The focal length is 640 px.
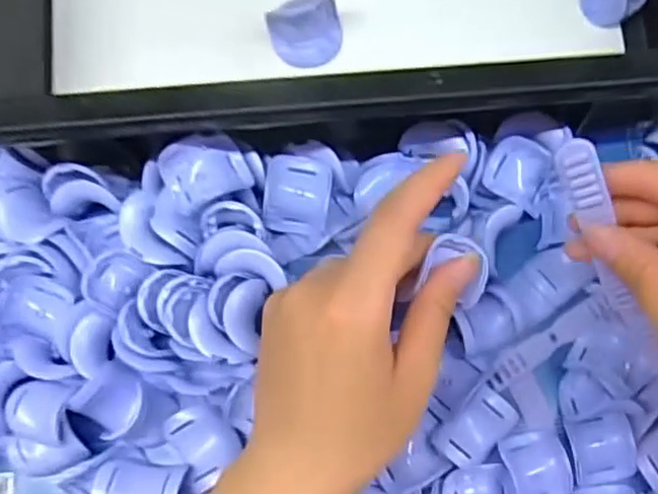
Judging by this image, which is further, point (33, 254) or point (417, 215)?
point (33, 254)

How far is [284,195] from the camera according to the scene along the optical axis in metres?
0.331

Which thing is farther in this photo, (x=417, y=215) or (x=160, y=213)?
(x=160, y=213)

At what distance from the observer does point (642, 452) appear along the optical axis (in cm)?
28.5

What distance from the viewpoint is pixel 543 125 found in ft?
1.049

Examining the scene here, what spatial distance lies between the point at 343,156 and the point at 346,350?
0.152m

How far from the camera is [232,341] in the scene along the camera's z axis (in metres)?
0.306

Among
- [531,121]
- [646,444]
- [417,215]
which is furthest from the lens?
[531,121]

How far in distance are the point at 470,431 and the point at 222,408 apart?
0.121m

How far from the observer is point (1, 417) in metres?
0.321

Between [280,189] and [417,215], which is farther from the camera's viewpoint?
[280,189]

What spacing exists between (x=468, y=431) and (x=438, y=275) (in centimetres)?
9.3

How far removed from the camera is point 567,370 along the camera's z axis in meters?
0.305

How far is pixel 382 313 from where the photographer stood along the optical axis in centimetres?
22.7

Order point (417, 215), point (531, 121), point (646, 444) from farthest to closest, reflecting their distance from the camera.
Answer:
point (531, 121) > point (646, 444) > point (417, 215)

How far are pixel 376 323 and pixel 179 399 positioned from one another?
14.9cm

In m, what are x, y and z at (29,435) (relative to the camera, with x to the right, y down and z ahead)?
(-0.140, 0.091, 0.320)

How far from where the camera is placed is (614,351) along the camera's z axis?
30.6cm

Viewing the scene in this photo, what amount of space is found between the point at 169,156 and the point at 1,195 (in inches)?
3.43

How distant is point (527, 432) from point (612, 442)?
0.043m

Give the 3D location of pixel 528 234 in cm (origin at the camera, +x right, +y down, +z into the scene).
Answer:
(10.4, -0.7, 32.6)

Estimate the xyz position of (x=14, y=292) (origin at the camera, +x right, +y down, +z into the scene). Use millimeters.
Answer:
(-147, 24, 332)

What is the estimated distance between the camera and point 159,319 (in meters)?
0.307
